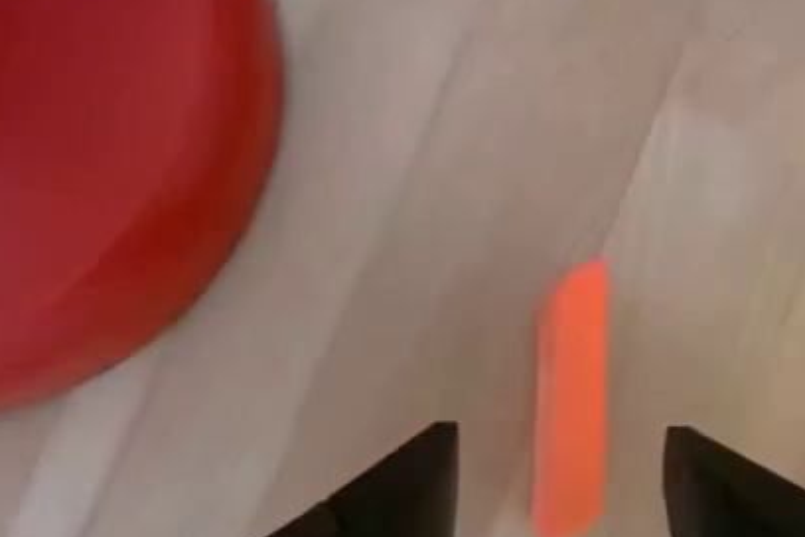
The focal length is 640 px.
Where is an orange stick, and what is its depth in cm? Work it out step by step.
Location: (571, 401)
Edges: (536, 400), (607, 402)
Apparent size = √((607 − 536)² + (402 − 400)²) = 71 px
Actual size ≈ 1.6 cm
Distance from the camera = focal length × actual size / apparent size = 640 × 1.6 / 71 = 14.4 cm
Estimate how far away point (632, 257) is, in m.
0.152
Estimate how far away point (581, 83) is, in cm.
15.3
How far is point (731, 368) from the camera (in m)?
0.152
